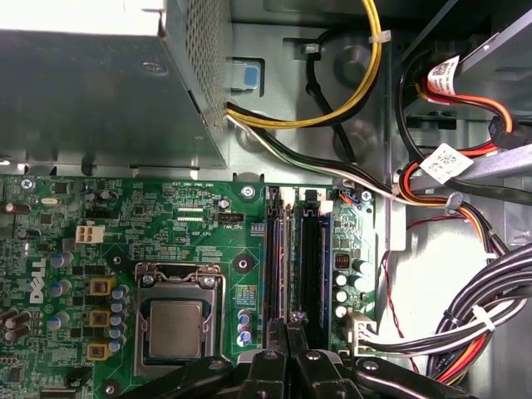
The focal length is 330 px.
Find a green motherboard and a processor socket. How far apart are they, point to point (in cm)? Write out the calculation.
Green motherboard: pixel (199, 224), depth: about 19.9 cm
Processor socket: pixel (176, 320), depth: about 18.9 cm
Gap across the image: about 5.6 cm
Depth gap = 19.9 - 18.9 = 1.0 cm
Straight-line distance = sqrt(gap across the image^2 + depth gap^2) = sqrt(5.6^2 + 1.0^2) = 5.7 cm
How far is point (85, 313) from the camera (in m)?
0.193
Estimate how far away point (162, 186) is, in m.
0.200
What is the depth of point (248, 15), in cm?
21.1
